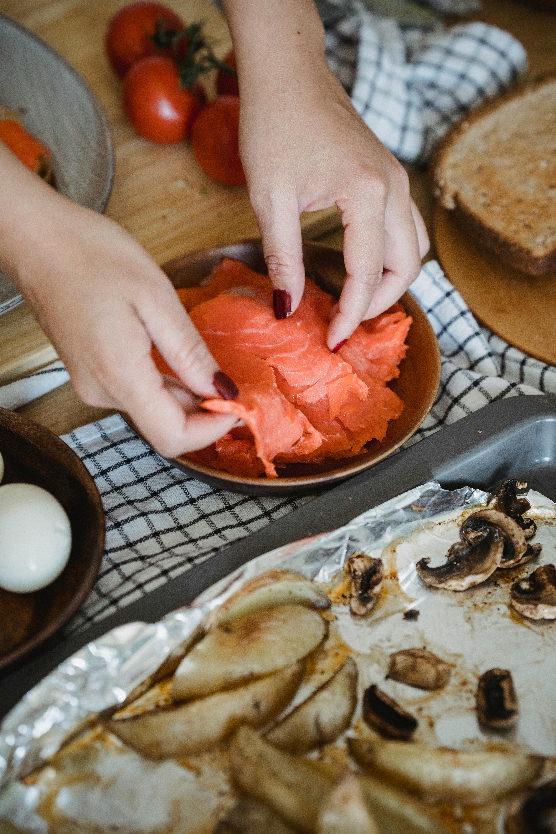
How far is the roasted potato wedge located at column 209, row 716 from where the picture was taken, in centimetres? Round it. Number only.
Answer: 32
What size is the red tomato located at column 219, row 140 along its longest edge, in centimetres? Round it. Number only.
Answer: 7
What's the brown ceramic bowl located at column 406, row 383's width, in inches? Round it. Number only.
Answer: 7
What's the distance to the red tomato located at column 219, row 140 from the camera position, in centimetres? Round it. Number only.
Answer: 57
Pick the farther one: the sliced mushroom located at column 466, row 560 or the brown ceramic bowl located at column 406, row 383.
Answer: brown ceramic bowl
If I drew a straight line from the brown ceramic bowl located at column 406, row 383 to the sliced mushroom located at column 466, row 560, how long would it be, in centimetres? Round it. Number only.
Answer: 13
